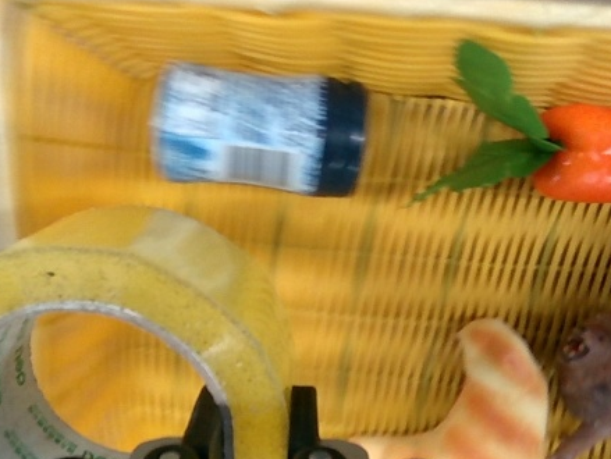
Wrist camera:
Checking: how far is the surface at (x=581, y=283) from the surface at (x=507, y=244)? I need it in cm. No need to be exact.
Approximately 4 cm
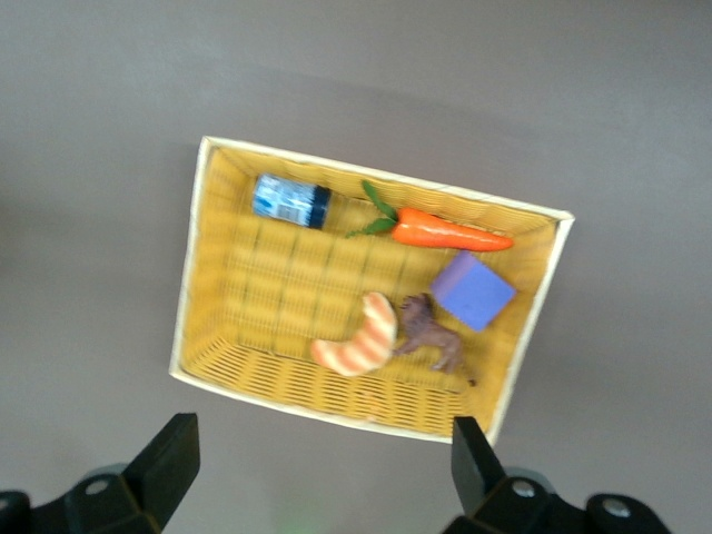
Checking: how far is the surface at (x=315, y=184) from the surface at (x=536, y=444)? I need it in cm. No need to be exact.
Approximately 45 cm
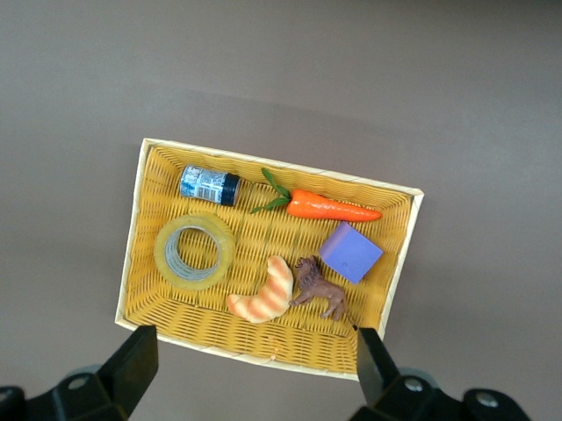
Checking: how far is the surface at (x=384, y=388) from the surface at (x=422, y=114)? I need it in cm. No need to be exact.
Approximately 48 cm
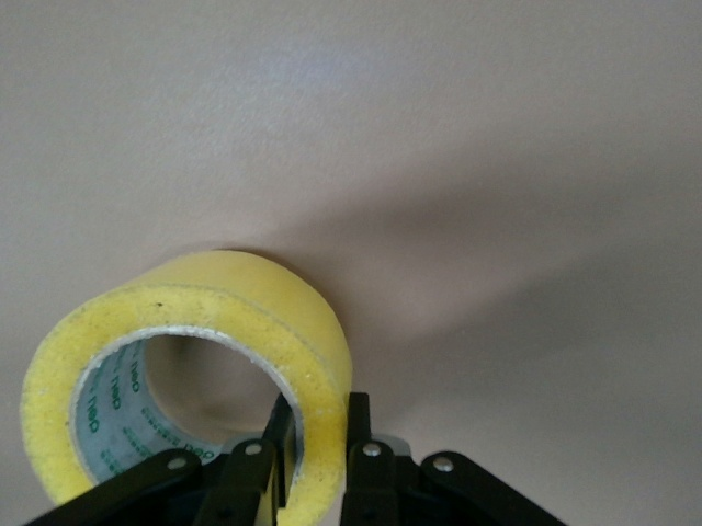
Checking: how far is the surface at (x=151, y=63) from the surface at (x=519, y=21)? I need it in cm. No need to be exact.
Approximately 15 cm
